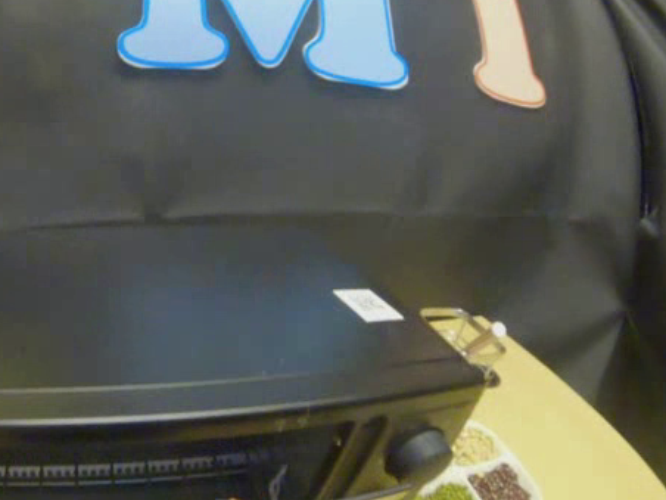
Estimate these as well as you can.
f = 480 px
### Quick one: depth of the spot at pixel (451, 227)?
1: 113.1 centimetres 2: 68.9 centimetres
2

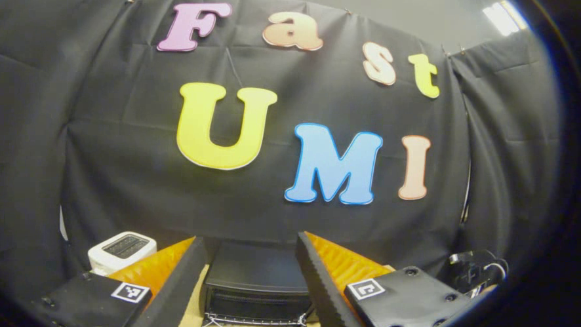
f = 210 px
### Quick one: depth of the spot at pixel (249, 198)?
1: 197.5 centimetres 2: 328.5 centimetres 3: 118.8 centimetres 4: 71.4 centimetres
4

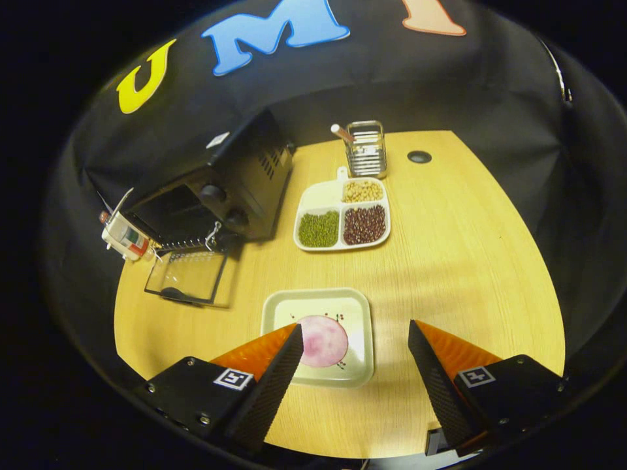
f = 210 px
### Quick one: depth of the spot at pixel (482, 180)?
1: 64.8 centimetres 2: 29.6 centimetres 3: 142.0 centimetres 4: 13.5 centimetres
2

